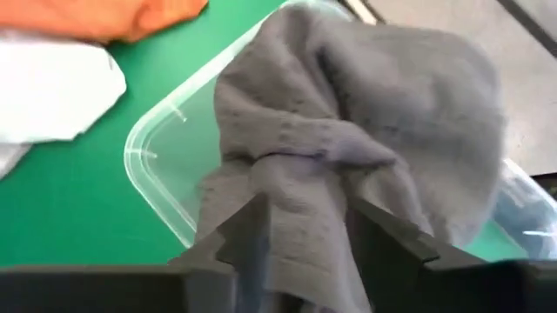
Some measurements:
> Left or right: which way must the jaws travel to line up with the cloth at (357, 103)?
Compared with the jaws, the cloth at (357, 103) is off to the right.
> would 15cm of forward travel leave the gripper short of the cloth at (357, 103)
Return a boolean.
False
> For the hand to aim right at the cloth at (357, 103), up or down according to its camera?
The gripper, to aim squarely at the cloth at (357, 103), must move in the image up.
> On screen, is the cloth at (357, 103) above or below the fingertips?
The cloth at (357, 103) appears above the fingertips in the picture.
